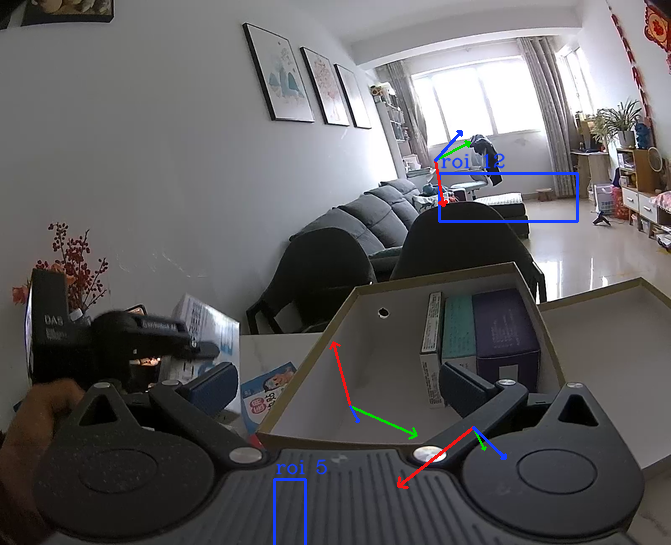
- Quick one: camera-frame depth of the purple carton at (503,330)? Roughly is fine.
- 309 mm
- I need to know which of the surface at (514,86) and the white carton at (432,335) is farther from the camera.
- the surface at (514,86)
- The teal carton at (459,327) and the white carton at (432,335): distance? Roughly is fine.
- 39 mm
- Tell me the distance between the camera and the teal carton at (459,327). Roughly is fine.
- 357 mm
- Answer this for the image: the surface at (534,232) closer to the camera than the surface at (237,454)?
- nope
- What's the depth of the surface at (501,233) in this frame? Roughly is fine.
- 945 mm
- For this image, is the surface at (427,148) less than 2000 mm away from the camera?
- nope
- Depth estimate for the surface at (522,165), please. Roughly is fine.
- 3748 mm
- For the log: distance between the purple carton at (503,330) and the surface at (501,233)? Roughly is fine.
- 772 mm
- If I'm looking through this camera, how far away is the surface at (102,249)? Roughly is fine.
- 708 mm
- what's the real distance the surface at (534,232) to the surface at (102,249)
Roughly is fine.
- 3470 mm
